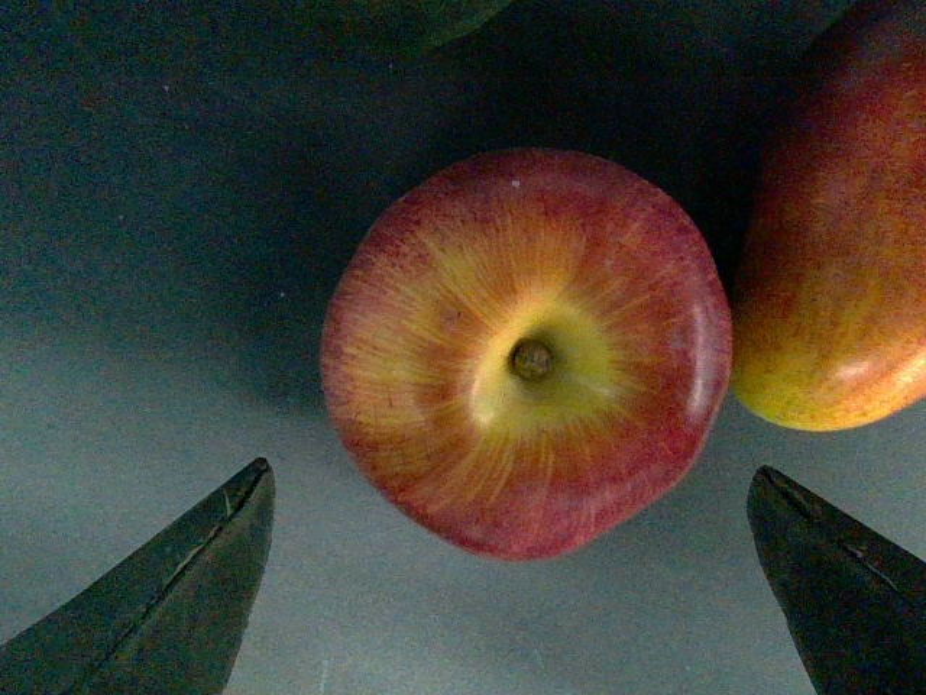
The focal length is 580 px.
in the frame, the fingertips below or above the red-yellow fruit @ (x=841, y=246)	below
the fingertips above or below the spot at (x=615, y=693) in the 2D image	above
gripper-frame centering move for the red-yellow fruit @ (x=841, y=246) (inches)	right 2.9, then up 1.1
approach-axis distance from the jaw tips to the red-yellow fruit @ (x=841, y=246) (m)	0.043
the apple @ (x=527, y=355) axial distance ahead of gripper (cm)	0.7
